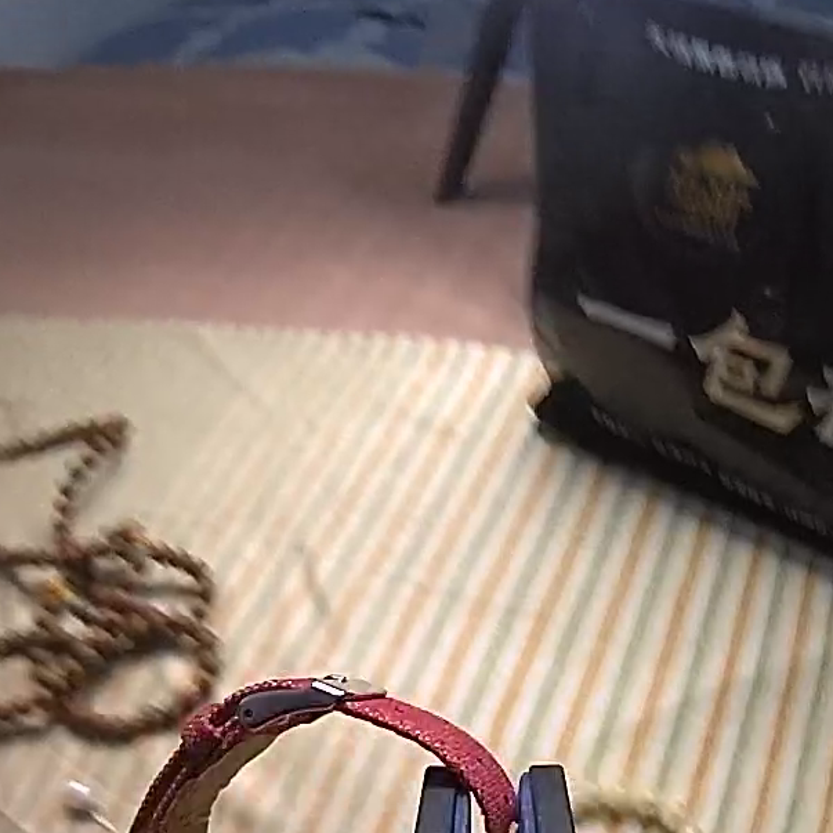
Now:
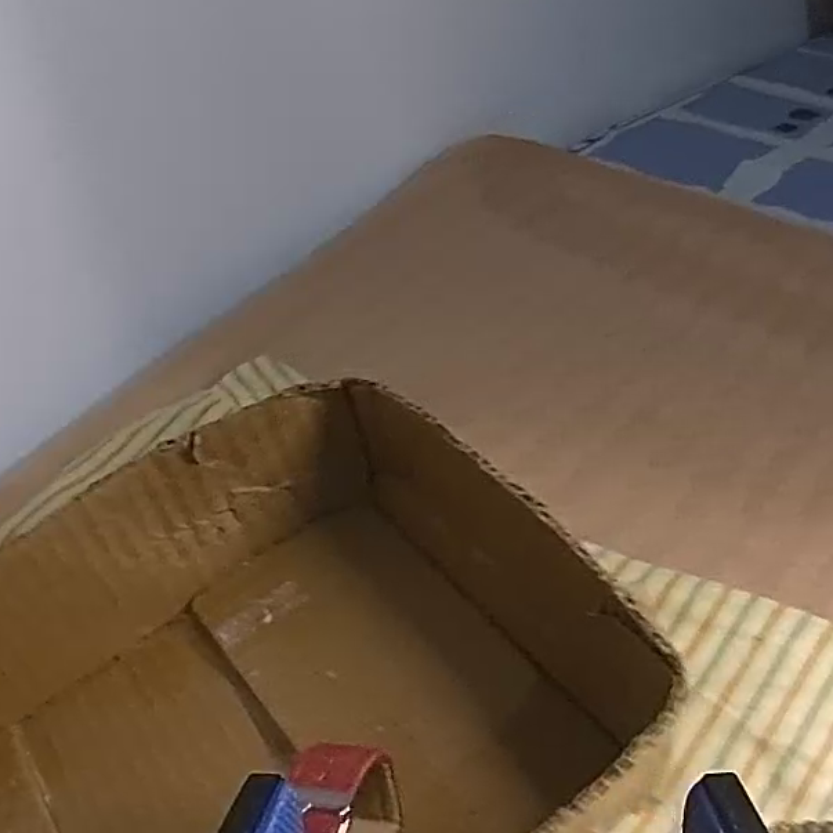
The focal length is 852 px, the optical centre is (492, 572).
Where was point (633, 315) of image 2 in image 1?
[29, 171]
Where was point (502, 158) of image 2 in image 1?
out of view
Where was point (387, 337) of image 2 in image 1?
out of view
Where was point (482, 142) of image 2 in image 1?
out of view
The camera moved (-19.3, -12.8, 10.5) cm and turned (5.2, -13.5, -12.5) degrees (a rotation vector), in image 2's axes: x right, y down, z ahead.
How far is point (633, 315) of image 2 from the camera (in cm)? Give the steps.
Same point in image 1: (29, 171)
Lens distortion: too large to triangulate
Depth ≈ 40.3 cm
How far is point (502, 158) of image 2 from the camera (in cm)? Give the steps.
Same point in image 1: out of view, so can't triangulate
Depth ≈ 50.6 cm
